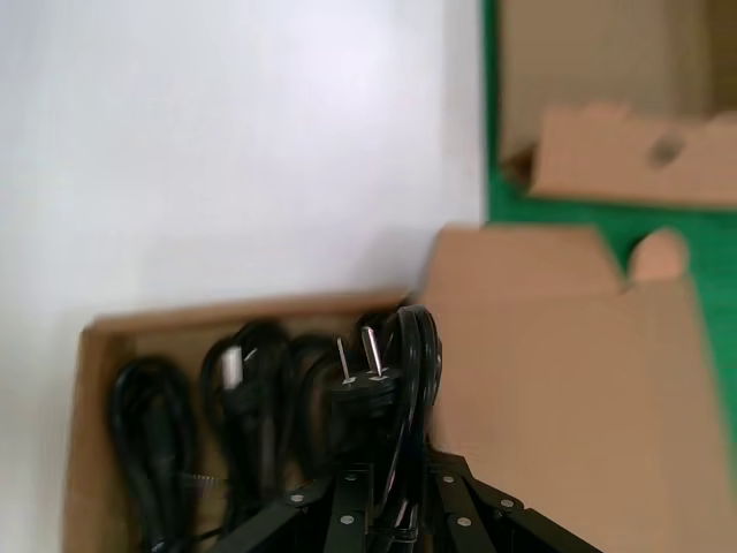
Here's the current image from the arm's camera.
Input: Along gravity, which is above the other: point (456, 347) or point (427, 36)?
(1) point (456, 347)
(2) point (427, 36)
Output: (1) point (456, 347)
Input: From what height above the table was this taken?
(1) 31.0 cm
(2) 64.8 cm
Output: (1) 31.0 cm
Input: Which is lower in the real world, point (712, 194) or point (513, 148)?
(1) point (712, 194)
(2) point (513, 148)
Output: (2) point (513, 148)
